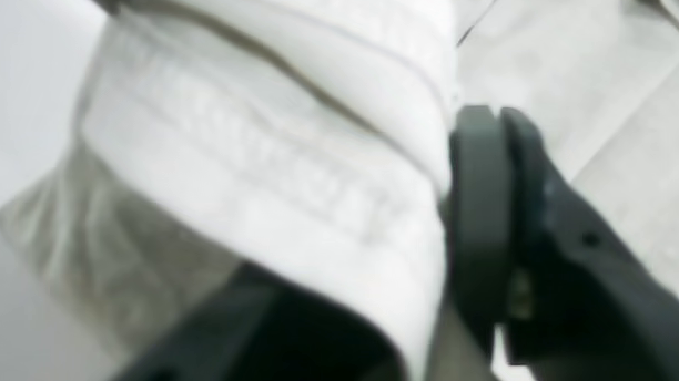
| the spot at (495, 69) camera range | 21 cm |
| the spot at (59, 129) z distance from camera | 21 cm |
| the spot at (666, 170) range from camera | 21 cm |
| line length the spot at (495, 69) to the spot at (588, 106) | 4 cm |
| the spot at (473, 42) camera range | 21 cm |
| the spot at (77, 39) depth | 22 cm |
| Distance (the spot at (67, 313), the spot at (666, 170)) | 21 cm |
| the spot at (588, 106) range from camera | 21 cm |
